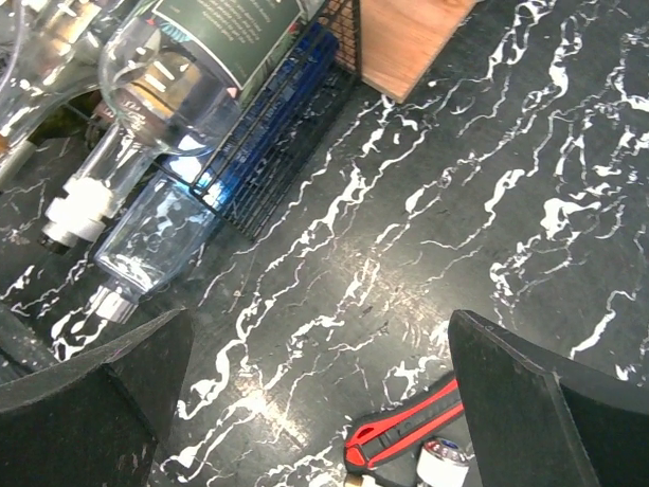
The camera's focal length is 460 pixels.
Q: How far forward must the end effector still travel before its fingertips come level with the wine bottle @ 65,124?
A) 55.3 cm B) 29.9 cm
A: B)
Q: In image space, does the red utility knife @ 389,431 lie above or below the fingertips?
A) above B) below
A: B)
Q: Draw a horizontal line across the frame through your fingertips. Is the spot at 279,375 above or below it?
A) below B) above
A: A)
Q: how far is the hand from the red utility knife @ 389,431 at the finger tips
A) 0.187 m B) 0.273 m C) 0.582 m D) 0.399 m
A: B)
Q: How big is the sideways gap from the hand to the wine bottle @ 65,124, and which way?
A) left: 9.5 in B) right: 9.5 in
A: A)
